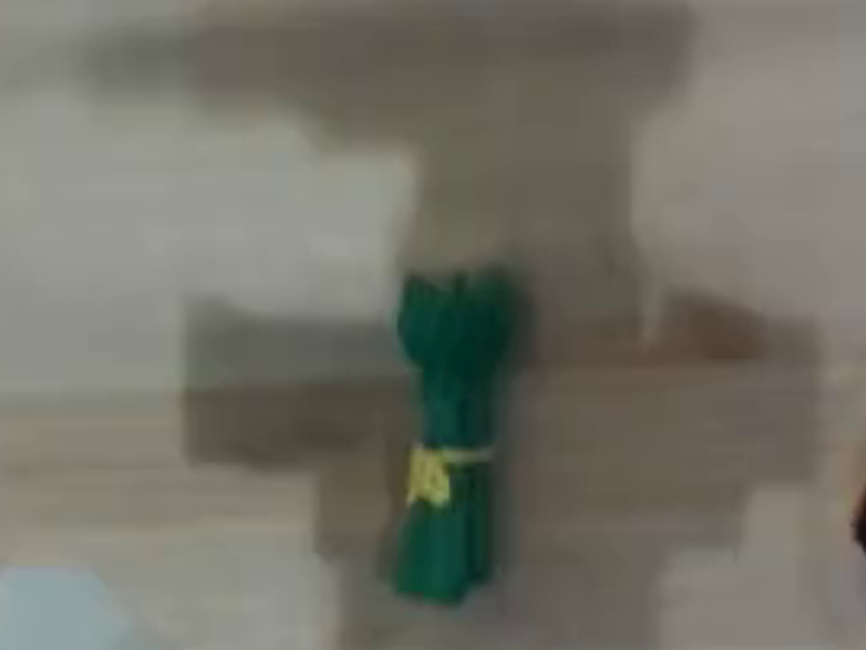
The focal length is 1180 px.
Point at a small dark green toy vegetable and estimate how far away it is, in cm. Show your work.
Pixel: (454, 438)
Edges: (453, 603), (461, 270)
Span in the image = √((461 - 453)² + (603 - 270)²) = 333 px
Real span ≈ 9.6 cm
Depth = focal length · real span / span in the image = 1180 · 9.6 / 333 = 34.0 cm
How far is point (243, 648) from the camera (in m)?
0.373
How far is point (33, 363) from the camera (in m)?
0.358
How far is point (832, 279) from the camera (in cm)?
34.7
